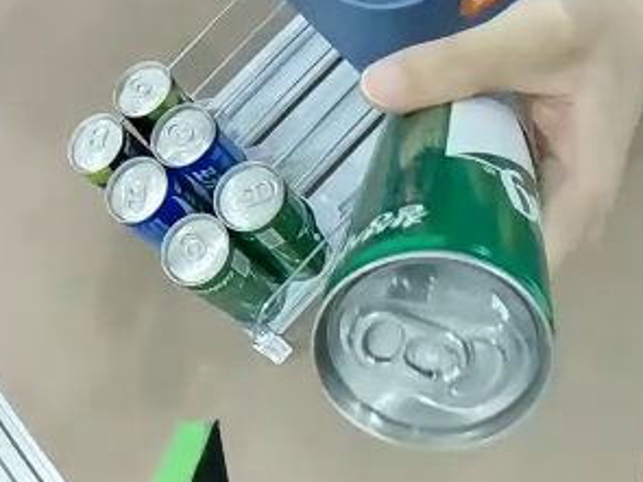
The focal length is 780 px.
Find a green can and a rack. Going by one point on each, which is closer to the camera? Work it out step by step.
Green can: at (260, 208), depth: about 52.8 cm
Rack: at (284, 97), depth: about 71.3 cm
Depths: 52.8 < 71.3
Closer to the camera: green can
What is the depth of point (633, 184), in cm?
63.7
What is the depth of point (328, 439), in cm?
60.7
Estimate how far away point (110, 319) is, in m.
0.672
